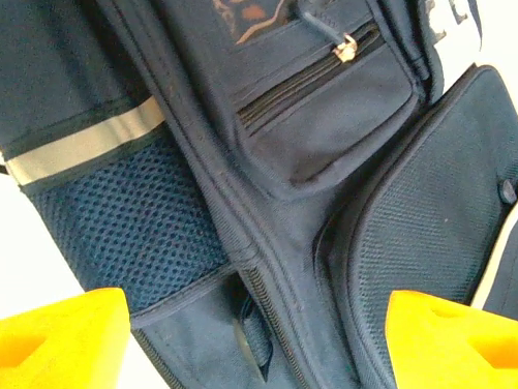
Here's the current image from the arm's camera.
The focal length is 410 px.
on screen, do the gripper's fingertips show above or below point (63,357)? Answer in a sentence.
The gripper's fingertips appear above point (63,357) in the image.

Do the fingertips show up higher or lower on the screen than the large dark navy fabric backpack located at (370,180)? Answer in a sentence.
In the 2D image, the fingertips appear lower than the large dark navy fabric backpack located at (370,180).

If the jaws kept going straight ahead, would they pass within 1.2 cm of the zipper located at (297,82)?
No

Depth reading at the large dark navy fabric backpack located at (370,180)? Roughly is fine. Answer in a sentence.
It's 20 cm away.

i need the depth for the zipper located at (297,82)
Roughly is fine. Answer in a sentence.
I'd estimate 19 cm.

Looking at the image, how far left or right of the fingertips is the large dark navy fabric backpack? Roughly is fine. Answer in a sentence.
It comes to 5 cm to the right.

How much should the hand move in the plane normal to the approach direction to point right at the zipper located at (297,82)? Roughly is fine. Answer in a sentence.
Move the gripper 2 cm to the right and 2 cm up.

